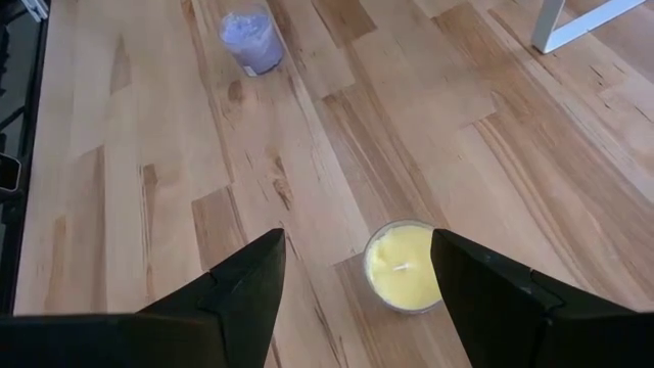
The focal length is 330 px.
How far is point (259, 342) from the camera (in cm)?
7.9
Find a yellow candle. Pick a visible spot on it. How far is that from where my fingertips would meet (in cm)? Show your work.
Where the fingertips would meet: pixel (366, 241), depth ≈ 10.9 cm
Yellow candle: pixel (401, 275), depth ≈ 18.7 cm
Forward = object depth - fingertip depth = 18.7 - 10.9 = 7.8 cm
Right of the fingertips ≈ 2.7 cm
Down from the fingertips ≈ 3.3 cm
Straight-line distance = √(forward² + right² + down²) = √(7.8² + 2.7² + 3.3²) = 8.9 cm
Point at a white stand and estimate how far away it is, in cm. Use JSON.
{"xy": [550, 37], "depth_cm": 24.7}
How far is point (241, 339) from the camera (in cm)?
6.7
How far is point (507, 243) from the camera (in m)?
0.212
